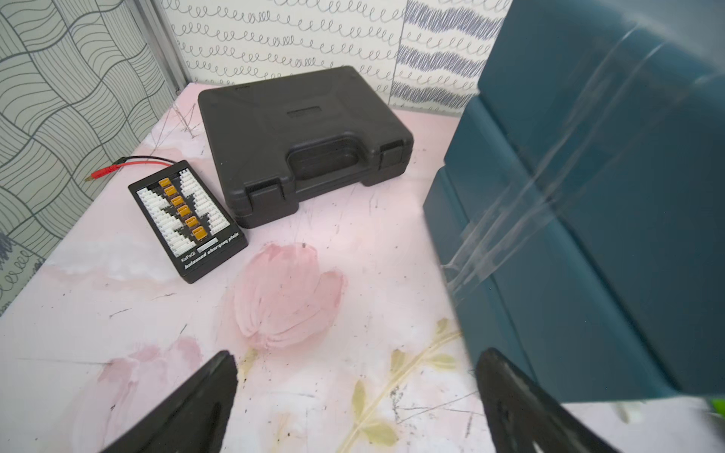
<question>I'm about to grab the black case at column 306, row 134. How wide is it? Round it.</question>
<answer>Around 22 centimeters, I'd say.</answer>
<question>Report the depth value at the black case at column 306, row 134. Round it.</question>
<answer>It's about 30 centimeters away.</answer>
